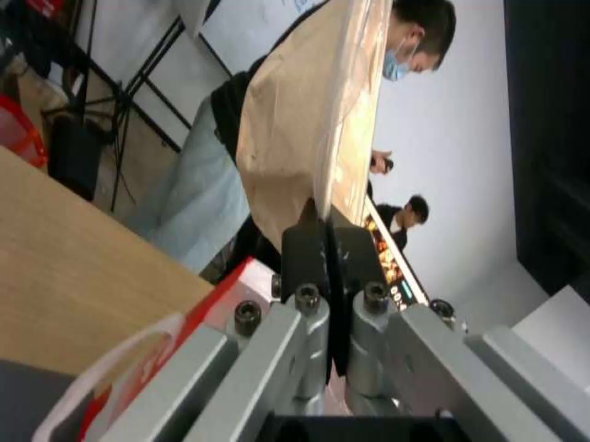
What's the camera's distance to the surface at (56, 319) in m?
The surface at (56, 319) sits 0.40 meters from the camera.
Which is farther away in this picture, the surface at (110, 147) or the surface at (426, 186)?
Of the surface at (110, 147) and the surface at (426, 186), the one with the larger depth is the surface at (426, 186).
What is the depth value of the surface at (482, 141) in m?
Seen from the camera, the surface at (482, 141) lies at a depth of 3.64 meters.
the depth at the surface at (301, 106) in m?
Measured from the camera, the surface at (301, 106) is 0.16 meters away.
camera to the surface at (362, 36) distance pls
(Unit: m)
Seen from the camera, the surface at (362, 36) lies at a depth of 0.14 meters.
